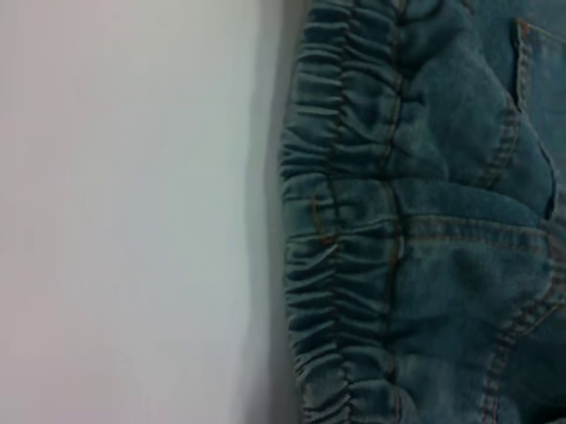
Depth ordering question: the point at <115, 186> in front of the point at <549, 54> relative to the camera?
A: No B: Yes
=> B
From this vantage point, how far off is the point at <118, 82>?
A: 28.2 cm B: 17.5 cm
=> B
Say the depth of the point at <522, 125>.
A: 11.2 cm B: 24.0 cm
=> B
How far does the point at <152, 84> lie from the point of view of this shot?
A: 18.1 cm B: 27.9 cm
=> A
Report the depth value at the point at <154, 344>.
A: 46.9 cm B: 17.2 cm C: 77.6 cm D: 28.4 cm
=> B
